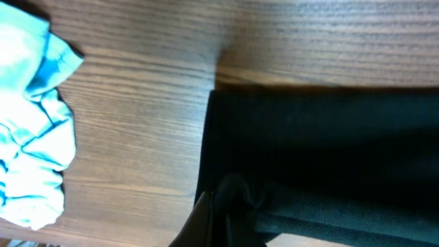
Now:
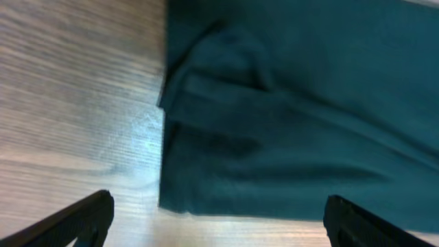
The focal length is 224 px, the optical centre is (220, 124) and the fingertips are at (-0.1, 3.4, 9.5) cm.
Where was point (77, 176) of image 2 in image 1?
[169, 197]
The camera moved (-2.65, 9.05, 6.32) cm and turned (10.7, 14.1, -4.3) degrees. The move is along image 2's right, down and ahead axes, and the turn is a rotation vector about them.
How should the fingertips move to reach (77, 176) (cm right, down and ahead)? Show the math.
Match in image 1: (169, 197)
Lens distortion: small
Corrected for the turn = (169, 197) rotated by (-10.7, -14.1, 4.3) degrees = (90, 250)
Shift in y = 250 - 176 = 74 px
Pixels from centre = 250 - 124 = 126 px
Depth = (focal length * move down - pixels from centre * move ahead) / shift = (224 * 9.05 - 126 * 6.32) / 74 = (2027.2 - 796.32) / 74 = 1230.88 / 74 = 16.6 cm
Right of the camera ~ -10.7 cm
Down from the camera ~ 4.0 cm
Offset = (right, down, depth) - fingertips = (-10.7, 4.0, 16.6) - (-0.1, 3.4, 9.5) = (-10.6, 0.6, 7.1) cm
Between the fingers? no
